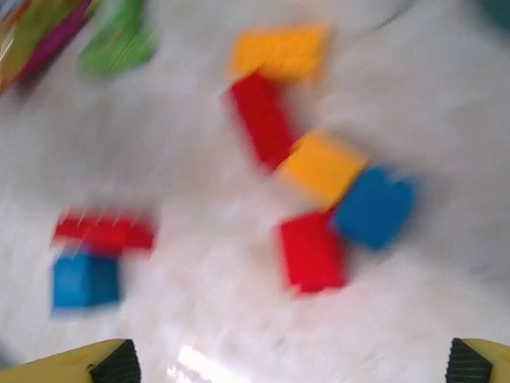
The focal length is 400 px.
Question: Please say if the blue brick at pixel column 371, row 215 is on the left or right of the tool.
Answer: The blue brick at pixel column 371, row 215? right.

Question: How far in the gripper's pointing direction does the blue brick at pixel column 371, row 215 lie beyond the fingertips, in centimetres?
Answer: 12 cm more.

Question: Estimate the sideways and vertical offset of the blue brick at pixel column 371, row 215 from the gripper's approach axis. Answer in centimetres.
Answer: The gripper should go 4 cm to the right and 2 cm down.

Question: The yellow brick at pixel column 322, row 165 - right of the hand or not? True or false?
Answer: true

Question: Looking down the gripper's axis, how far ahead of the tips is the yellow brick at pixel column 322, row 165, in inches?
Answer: 6 in along the approach axis.

